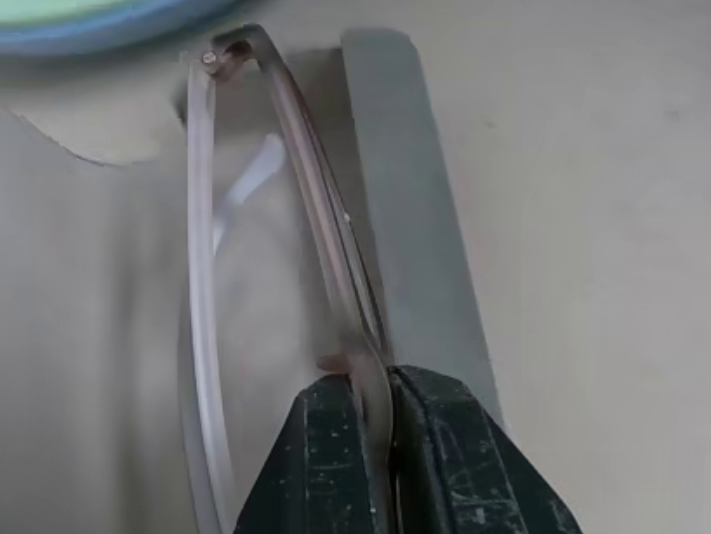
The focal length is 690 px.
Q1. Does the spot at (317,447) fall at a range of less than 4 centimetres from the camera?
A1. no

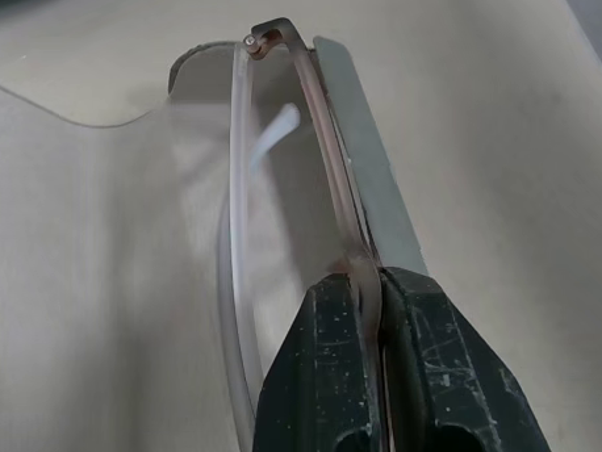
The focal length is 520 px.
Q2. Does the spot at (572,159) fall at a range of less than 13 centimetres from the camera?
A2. no

